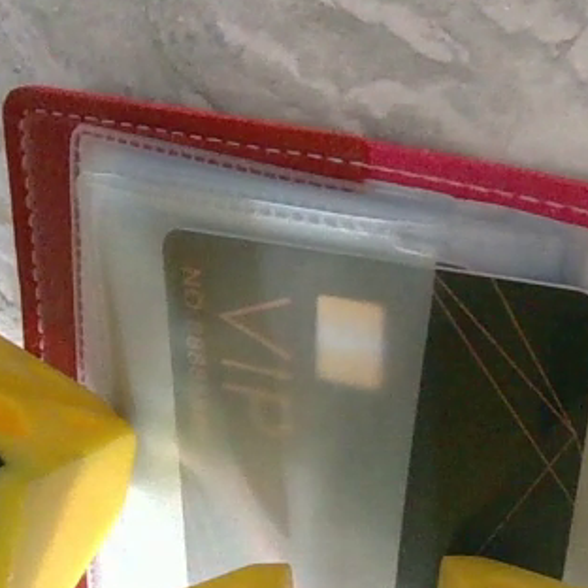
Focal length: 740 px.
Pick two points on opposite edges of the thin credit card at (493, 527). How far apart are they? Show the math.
Actual size ≈ 2.0 cm
Edges: (404, 515), (566, 537)
Apparent size = √((566 - 404)² + (537 - 515)²) = 163 px
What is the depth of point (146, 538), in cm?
12.3
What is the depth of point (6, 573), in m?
0.073
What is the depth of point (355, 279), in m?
0.087
